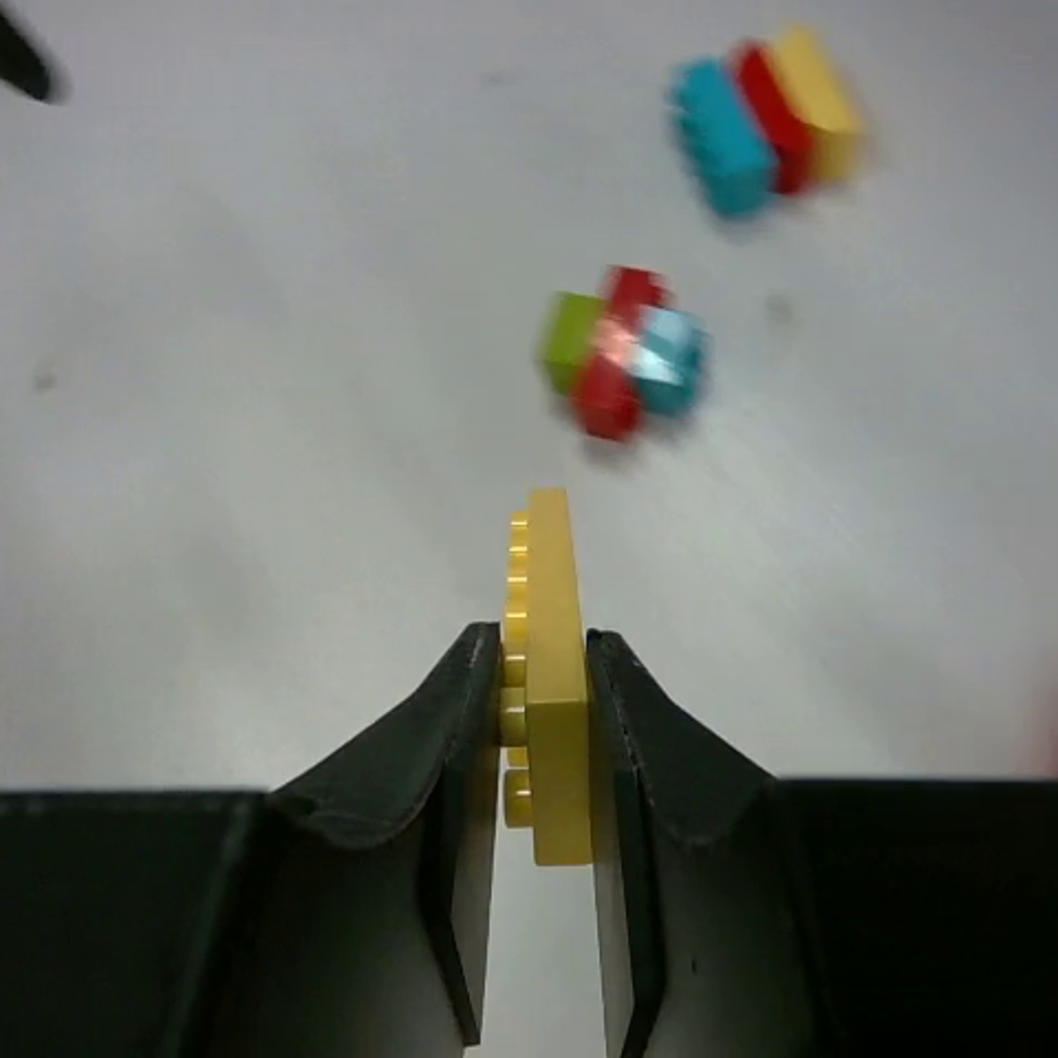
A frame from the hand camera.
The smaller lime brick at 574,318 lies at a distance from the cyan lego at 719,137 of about 10.1 cm.
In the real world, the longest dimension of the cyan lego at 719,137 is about 7.1 cm.
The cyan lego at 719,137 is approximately 3.0 cm in width.
